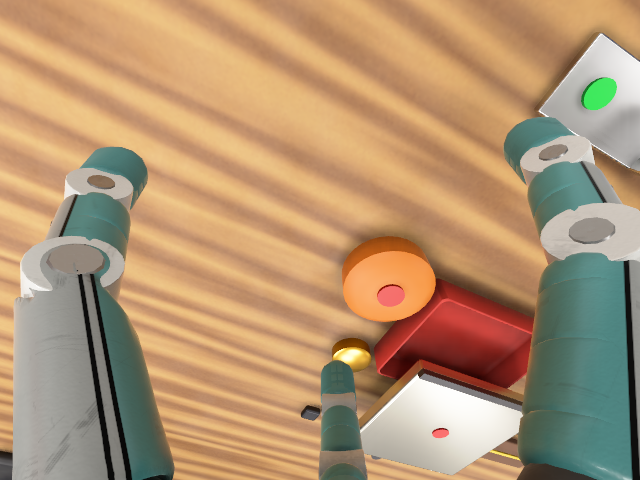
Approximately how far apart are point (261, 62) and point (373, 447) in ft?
1.47

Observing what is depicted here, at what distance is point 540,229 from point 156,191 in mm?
292

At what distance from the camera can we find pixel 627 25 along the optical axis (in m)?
0.22

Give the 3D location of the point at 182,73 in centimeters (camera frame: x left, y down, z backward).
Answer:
(10.2, -12.3, -23.6)

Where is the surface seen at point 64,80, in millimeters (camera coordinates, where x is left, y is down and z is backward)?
(191, -120, -239)

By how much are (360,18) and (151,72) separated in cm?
15.6

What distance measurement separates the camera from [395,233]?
310 mm

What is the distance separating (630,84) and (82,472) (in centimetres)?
35.2

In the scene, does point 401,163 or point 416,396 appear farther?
point 416,396

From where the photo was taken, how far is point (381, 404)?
0.37 m

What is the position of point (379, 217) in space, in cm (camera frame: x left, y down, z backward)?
(-5.6, -2.1, -30.0)

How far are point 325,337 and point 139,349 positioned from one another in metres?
0.34

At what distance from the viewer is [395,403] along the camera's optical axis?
357 millimetres

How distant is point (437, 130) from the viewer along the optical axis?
0.847 ft

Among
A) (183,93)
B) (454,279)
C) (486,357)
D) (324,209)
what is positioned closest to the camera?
(183,93)

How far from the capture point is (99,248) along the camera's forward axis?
0.07m

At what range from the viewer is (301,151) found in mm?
267

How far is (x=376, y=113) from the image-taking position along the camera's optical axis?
0.25 m

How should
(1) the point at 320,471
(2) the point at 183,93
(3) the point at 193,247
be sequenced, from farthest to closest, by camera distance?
(3) the point at 193,247 > (2) the point at 183,93 > (1) the point at 320,471

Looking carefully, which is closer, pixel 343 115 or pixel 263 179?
pixel 343 115

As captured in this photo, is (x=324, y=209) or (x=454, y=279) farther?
(x=454, y=279)

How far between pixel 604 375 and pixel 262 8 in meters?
0.26

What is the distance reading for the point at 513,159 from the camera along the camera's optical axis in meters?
0.10
